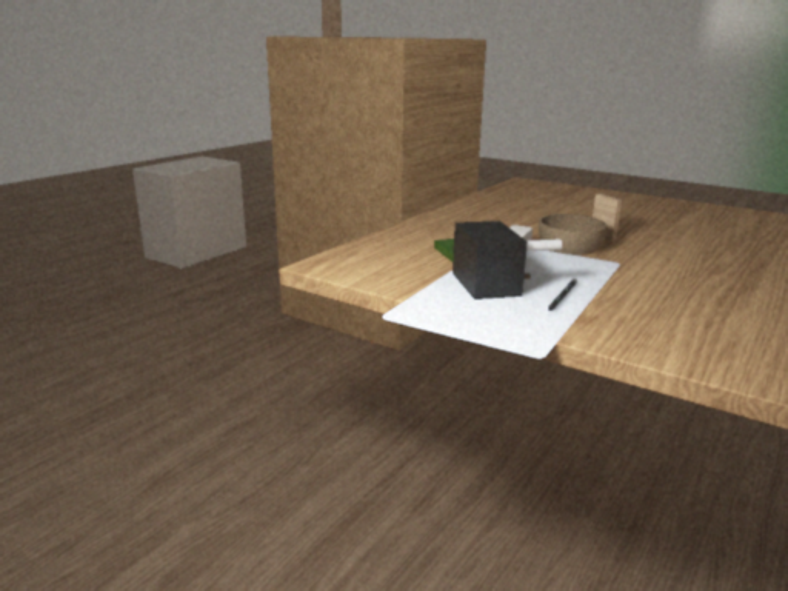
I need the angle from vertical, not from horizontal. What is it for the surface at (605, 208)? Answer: approx. 0 deg
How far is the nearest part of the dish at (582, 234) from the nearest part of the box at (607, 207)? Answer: approx. 3 cm
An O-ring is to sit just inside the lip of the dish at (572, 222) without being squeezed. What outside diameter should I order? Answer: approx. 12 cm
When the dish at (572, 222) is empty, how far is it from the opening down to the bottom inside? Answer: approx. 4 cm
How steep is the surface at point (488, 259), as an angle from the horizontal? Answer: approx. 90 deg
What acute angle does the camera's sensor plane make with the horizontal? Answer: approx. 68 deg
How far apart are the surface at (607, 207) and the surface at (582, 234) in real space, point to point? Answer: approx. 14 cm
